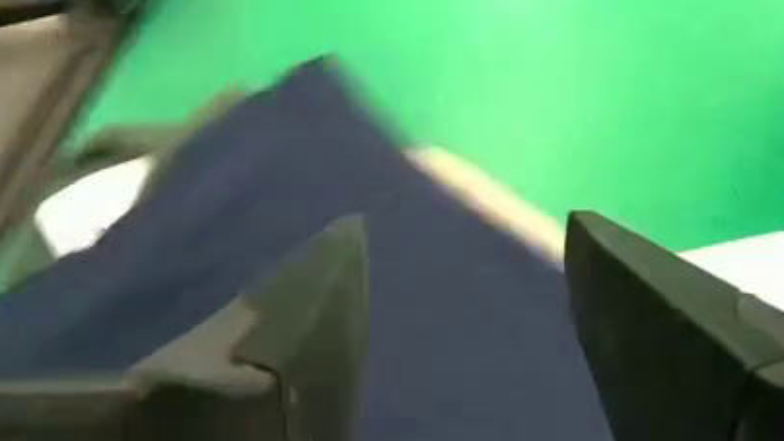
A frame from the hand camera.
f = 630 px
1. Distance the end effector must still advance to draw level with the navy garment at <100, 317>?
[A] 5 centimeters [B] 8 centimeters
A
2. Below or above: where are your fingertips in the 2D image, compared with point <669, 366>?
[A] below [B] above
B
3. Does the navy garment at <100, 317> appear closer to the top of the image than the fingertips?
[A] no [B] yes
A
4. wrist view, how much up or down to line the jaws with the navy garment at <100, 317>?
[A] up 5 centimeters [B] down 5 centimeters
B
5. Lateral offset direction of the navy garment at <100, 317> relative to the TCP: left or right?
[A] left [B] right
A
